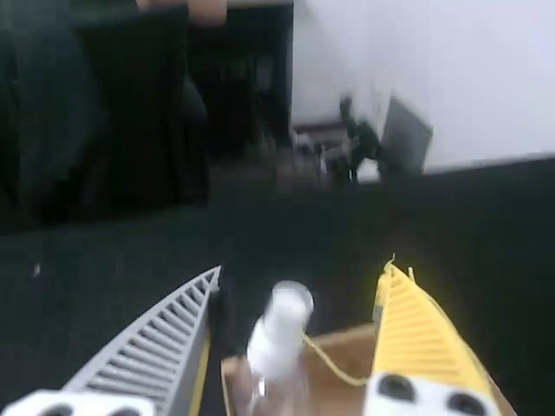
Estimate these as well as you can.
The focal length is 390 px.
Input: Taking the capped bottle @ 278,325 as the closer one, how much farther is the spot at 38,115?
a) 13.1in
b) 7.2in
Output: a)
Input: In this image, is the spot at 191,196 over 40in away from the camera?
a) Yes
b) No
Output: b)
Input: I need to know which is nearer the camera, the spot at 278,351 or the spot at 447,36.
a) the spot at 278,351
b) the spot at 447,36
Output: a)
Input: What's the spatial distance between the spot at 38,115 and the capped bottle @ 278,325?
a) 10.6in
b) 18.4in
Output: b)
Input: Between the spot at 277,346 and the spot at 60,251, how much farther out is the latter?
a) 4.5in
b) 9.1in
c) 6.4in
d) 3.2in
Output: b)
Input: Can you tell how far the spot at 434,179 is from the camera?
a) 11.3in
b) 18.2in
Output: b)
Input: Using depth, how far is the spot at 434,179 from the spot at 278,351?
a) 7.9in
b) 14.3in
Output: b)
